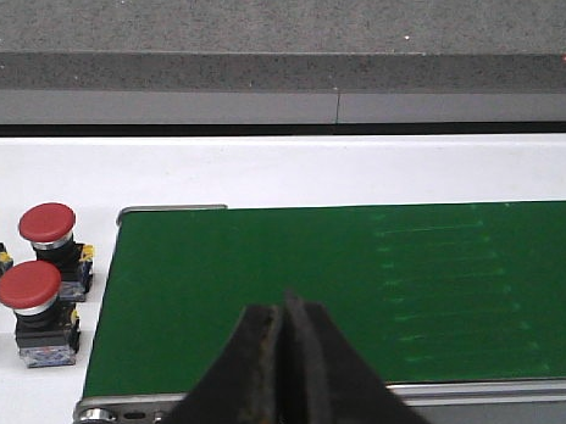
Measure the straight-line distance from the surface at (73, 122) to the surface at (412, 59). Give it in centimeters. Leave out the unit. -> 34.9
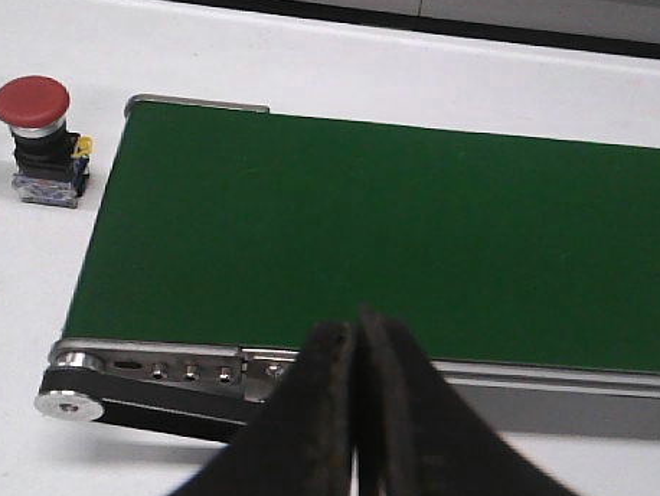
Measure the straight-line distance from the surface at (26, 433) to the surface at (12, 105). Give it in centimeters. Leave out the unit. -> 16.7
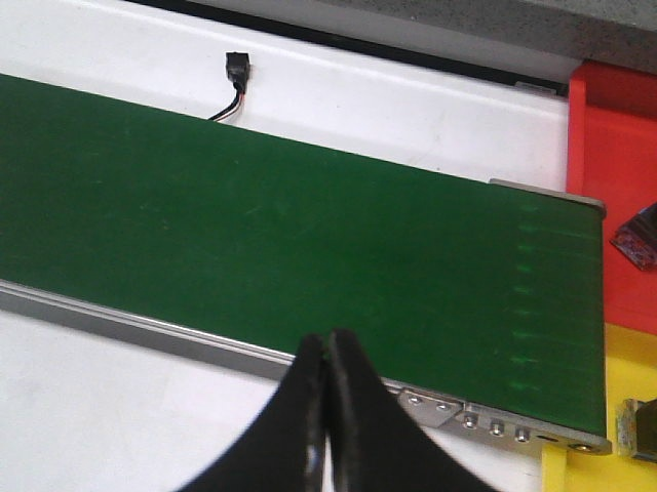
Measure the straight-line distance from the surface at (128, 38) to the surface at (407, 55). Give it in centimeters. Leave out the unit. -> 27.1
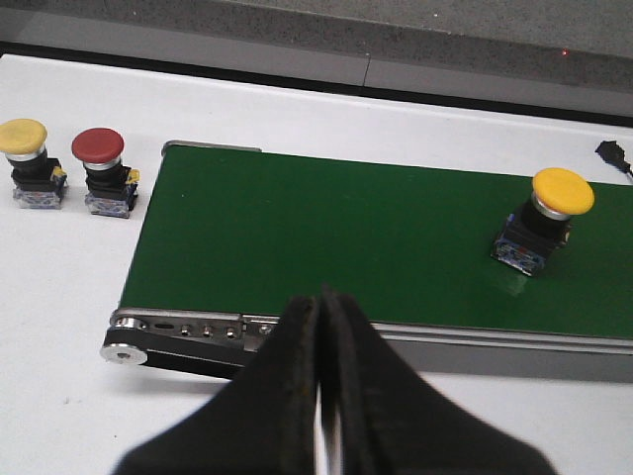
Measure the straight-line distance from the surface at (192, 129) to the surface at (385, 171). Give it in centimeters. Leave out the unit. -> 22.2
